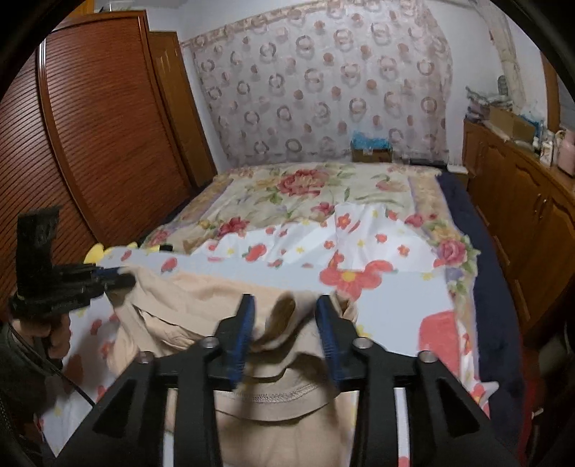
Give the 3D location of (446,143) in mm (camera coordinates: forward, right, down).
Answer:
(1367, 1354, -857)

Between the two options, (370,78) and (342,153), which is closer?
(370,78)

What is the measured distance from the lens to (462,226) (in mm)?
627

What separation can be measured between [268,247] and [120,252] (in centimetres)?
42.0

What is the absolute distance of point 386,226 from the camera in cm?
56.7

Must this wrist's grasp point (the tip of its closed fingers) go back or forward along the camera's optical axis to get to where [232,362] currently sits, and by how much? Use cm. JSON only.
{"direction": "back", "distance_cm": 5.6}

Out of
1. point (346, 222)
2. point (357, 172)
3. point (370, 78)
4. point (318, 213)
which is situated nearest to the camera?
point (346, 222)

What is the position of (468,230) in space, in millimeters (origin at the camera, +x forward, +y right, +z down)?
(604, 658, -55)

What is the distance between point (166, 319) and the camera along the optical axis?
0.169 metres

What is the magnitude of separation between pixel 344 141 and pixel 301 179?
2.959ft

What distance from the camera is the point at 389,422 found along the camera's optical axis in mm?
42

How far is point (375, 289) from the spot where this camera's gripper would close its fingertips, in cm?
13.5

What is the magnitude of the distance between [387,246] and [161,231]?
0.904m

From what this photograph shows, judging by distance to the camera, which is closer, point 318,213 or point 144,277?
point 144,277

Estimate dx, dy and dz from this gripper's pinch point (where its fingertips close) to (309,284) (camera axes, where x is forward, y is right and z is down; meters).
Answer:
(0.117, 0.026, 0.007)

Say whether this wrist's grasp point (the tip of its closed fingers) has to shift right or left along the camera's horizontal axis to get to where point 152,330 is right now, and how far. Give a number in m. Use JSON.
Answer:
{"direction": "left", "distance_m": 0.121}

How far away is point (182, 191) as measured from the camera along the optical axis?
125.3 centimetres

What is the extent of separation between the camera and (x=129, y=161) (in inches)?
33.97

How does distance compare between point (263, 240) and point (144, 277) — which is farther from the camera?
point (263, 240)

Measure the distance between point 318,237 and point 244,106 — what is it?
1720 millimetres

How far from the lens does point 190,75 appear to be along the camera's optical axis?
1577 mm

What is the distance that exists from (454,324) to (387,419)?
0.602ft

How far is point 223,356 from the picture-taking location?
0.251 ft

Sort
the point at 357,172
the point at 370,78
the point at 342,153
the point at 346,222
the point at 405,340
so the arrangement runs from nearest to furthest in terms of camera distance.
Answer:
the point at 405,340, the point at 346,222, the point at 357,172, the point at 370,78, the point at 342,153

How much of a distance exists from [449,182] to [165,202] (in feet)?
5.065

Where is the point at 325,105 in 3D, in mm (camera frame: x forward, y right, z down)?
(1568, 332, -1163)

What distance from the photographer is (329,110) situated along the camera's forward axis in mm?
1589
